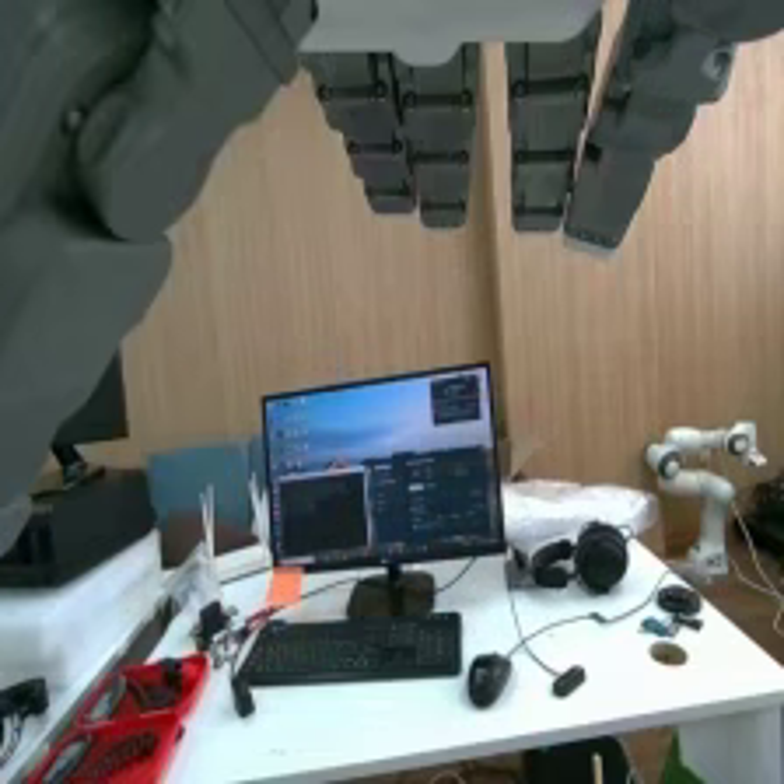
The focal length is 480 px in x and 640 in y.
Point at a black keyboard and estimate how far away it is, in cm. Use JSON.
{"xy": [351, 649], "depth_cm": 97.3}
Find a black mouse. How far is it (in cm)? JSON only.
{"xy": [488, 680], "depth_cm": 81.9}
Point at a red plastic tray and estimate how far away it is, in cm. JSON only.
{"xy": [148, 687], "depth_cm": 95.1}
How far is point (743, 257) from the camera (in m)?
2.73
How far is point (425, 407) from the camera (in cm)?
111.4
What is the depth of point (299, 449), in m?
1.15
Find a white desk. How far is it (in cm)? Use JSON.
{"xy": [575, 691], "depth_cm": 81.1}
